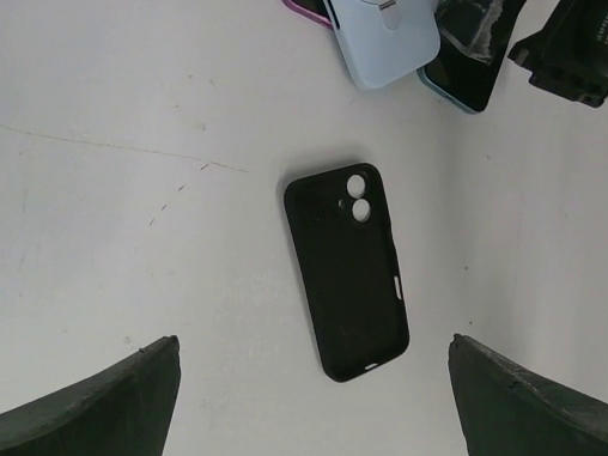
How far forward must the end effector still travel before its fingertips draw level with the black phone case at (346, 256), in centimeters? 14.9
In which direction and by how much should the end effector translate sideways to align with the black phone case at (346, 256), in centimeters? right 2.5
